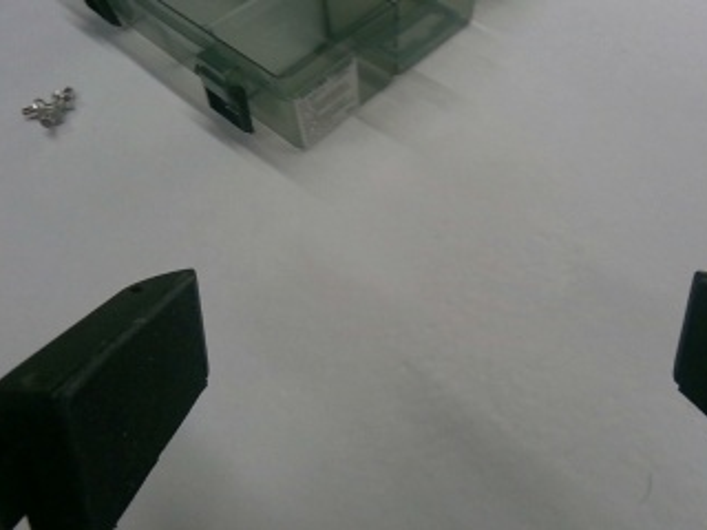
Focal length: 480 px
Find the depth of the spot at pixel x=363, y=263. 0.188m
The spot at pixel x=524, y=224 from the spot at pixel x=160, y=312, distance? 0.151m
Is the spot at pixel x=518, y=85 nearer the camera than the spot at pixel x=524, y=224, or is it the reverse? The spot at pixel x=524, y=224
